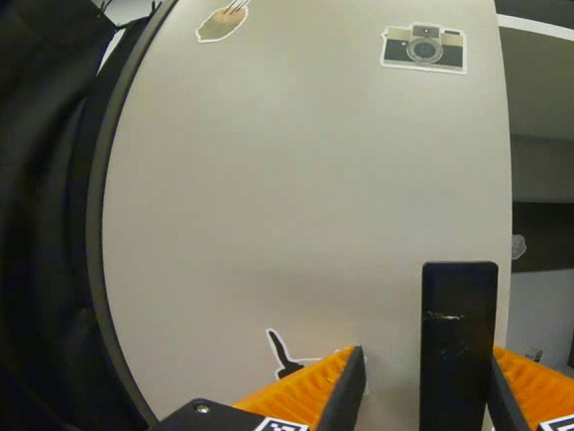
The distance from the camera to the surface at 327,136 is 15.7 cm.
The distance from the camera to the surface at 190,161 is 17.9 cm.
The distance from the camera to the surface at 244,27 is 18.1 cm.
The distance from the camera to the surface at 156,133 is 18.9 cm.
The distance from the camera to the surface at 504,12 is 27.3 cm.
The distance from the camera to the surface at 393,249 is 14.4 cm.
